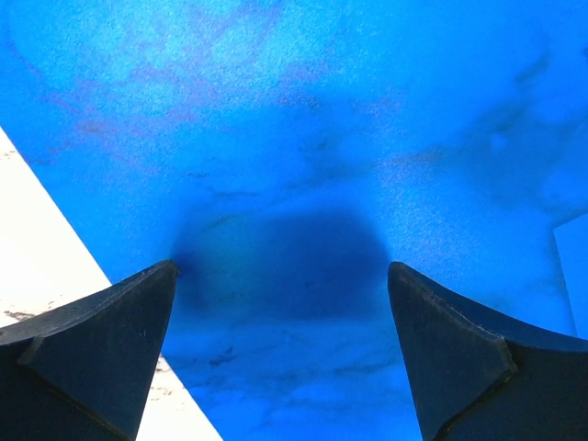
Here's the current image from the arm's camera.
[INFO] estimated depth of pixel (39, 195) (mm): 141
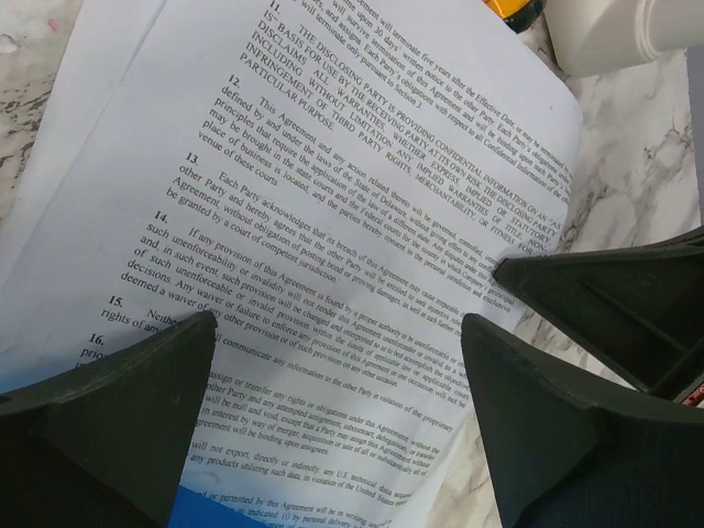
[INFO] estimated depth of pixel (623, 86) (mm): 298
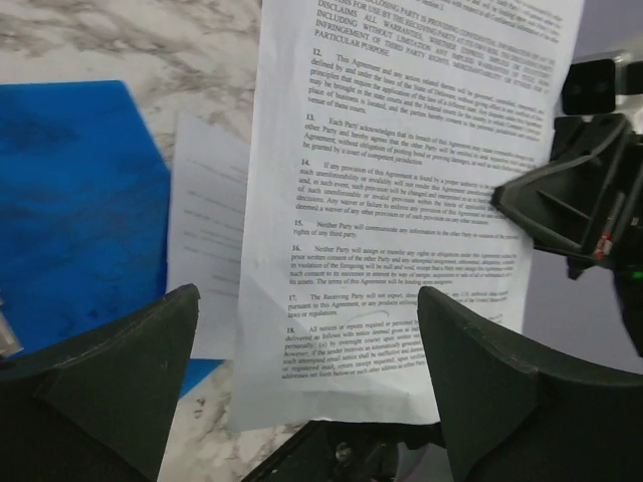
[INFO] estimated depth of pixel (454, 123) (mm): 221
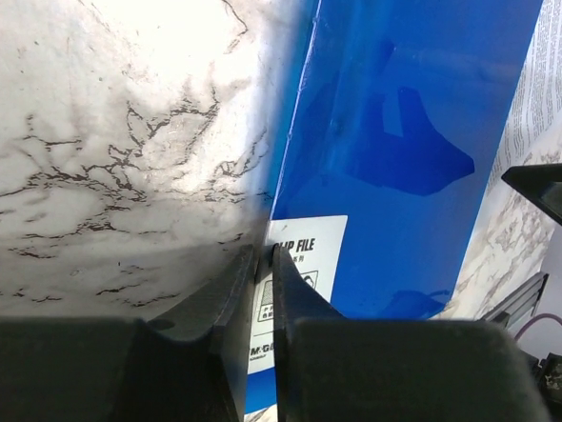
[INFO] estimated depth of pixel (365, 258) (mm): 218
